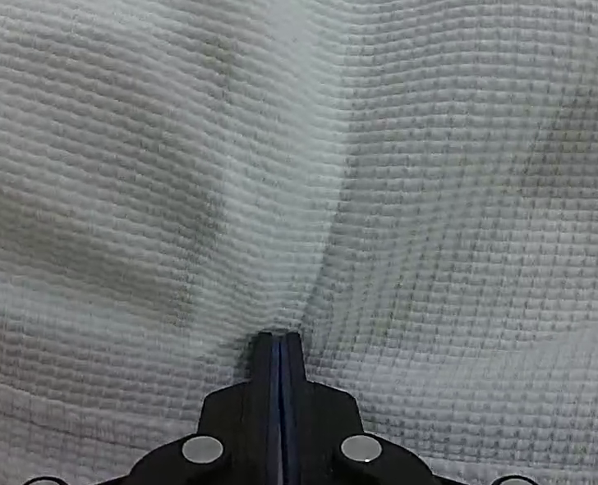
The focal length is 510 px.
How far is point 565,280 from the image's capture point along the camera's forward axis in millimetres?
98

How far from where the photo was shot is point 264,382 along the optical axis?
0.096 meters

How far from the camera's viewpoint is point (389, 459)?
2.94 inches

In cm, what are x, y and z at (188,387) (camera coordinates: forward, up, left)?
(10.6, -3.3, 2.4)

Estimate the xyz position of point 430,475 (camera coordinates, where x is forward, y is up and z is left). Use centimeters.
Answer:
(7.1, -3.7, -2.1)

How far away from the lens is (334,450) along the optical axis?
0.079 metres

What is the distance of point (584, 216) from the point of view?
0.096m

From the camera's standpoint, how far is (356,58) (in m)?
0.108

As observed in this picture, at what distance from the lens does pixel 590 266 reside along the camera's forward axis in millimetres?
97

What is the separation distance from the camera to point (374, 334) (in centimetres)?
11.0

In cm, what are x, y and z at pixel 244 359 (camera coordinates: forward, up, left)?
(11.0, -2.7, 1.2)

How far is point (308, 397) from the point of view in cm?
9.4

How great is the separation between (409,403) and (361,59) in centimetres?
7.8
